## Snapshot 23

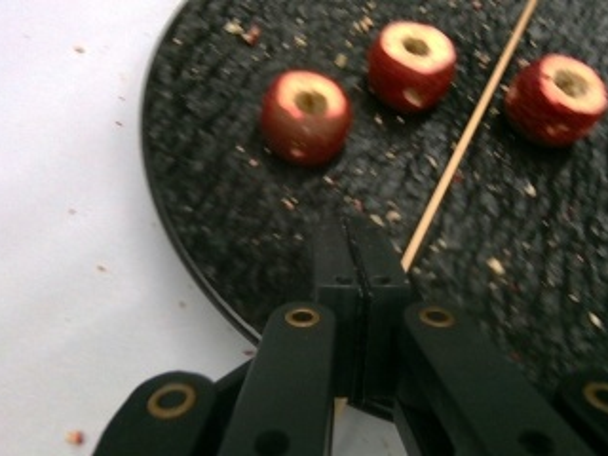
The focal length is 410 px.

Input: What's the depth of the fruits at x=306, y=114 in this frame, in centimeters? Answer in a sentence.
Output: The picture puts the fruits at x=306, y=114 at a depth of 12.5 centimeters.
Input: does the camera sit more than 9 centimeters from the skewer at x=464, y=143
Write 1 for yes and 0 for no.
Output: 1
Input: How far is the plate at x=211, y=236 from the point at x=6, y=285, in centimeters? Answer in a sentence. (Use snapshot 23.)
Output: From the plate at x=211, y=236 to the point at x=6, y=285 it is 6.8 centimeters.
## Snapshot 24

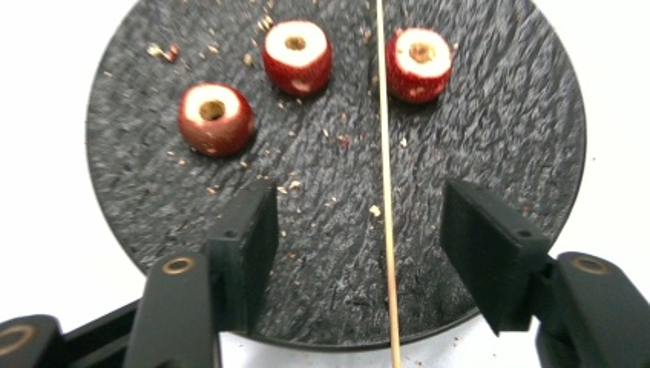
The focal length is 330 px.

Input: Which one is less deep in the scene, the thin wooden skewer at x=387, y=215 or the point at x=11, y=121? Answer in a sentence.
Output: The nearer to the camera, of the thin wooden skewer at x=387, y=215 and the point at x=11, y=121, is the thin wooden skewer at x=387, y=215.
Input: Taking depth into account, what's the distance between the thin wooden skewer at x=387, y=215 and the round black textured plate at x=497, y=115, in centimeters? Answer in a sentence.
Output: The real-world distance between the thin wooden skewer at x=387, y=215 and the round black textured plate at x=497, y=115 is approximately 6.8 centimeters.
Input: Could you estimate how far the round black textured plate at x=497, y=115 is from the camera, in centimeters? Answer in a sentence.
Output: The round black textured plate at x=497, y=115 sits 14.6 centimeters from the camera.
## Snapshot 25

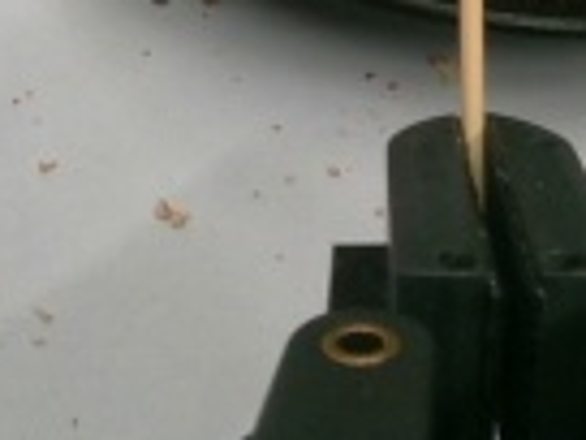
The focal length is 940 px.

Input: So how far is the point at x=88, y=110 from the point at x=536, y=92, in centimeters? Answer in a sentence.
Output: The actual distance between the point at x=88, y=110 and the point at x=536, y=92 is close to 8.1 centimeters.
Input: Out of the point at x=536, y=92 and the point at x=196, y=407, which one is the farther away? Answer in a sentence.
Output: For the point at x=536, y=92 versus the point at x=196, y=407, the deeper object is the point at x=536, y=92.
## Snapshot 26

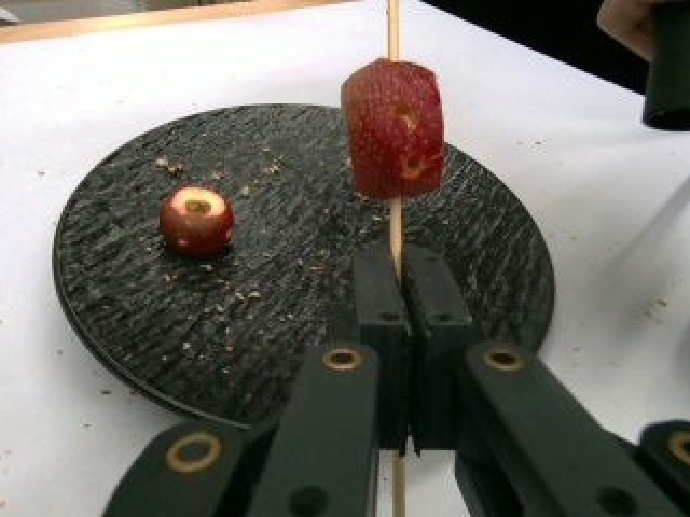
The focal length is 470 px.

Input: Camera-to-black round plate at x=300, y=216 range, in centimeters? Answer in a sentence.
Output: The distance from the camera to the black round plate at x=300, y=216 is 22.8 centimeters.
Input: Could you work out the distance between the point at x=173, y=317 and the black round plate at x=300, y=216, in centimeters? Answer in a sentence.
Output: A string stretched from the point at x=173, y=317 to the black round plate at x=300, y=216 would measure 8.4 centimeters.
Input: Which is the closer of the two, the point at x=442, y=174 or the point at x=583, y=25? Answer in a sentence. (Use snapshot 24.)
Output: Out of the point at x=442, y=174 and the point at x=583, y=25, closest to the camera is the point at x=442, y=174.
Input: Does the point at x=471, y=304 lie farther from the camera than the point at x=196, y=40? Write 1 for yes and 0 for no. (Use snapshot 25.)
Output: 0
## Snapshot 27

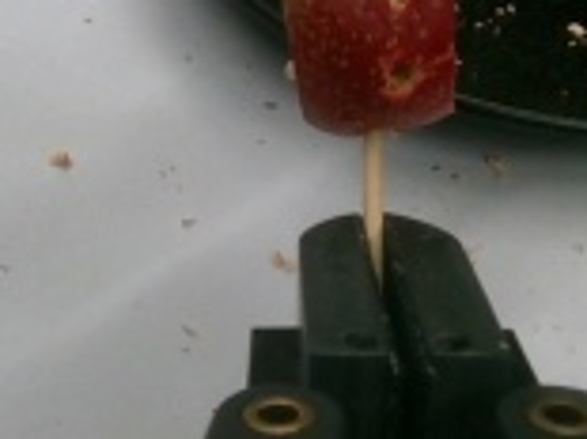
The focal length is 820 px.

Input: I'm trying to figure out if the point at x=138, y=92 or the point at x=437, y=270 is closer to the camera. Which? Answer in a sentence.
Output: The point at x=138, y=92 and the point at x=437, y=270 differ in depth, and the closer of them is the point at x=437, y=270.
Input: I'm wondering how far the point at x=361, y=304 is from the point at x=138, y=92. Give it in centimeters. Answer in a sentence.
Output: A string stretched from the point at x=138, y=92 to the point at x=361, y=304 would measure 12.3 centimeters.
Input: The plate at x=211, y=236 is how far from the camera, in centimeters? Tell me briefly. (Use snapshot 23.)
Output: The plate at x=211, y=236 is at a depth of 11.4 centimeters.
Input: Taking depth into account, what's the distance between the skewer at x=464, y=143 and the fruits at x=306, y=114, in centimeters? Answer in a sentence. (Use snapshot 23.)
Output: As the crow flies, the skewer at x=464, y=143 to the fruits at x=306, y=114 is 6.3 centimeters.
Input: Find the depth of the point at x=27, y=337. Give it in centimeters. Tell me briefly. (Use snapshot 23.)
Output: The depth at the point at x=27, y=337 is 11.9 centimeters.
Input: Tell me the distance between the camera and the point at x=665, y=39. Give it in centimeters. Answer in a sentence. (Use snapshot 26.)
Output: The range from the camera to the point at x=665, y=39 is 14.0 centimeters.
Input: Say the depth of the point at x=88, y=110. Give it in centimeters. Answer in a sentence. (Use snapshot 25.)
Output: The point at x=88, y=110 appears at a camera distance of 16.3 centimeters.
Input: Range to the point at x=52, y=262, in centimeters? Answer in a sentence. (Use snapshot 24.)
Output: The point at x=52, y=262 lies at roughly 13.9 centimeters from the camera.
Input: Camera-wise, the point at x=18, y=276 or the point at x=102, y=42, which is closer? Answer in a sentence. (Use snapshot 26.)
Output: From the camera's viewpoint, the closer of the point at x=18, y=276 and the point at x=102, y=42 is the point at x=18, y=276.
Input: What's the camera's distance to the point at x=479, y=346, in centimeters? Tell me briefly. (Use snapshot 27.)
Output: The point at x=479, y=346 is at a depth of 7.8 centimeters.
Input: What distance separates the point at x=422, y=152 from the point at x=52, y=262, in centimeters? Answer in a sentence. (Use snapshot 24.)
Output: The vector from the point at x=422, y=152 to the point at x=52, y=262 has a length of 16.4 centimeters.
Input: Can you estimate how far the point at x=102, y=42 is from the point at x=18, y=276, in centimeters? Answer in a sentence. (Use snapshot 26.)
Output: The 3D distance between the point at x=18, y=276 and the point at x=102, y=42 comes to 25.5 centimeters.
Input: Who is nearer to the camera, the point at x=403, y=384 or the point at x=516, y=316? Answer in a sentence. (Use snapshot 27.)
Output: Checking the point at x=403, y=384 against the point at x=516, y=316, the one with less depth is the point at x=403, y=384.
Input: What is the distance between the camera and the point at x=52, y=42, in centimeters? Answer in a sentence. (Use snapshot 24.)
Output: The camera is separated from the point at x=52, y=42 by 17.8 centimeters.
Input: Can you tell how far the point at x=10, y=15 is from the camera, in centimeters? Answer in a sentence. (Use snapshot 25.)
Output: The point at x=10, y=15 appears at a camera distance of 17.2 centimeters.
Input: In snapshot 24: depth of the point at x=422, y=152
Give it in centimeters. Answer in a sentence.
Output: The range from the camera to the point at x=422, y=152 is 14.5 centimeters.
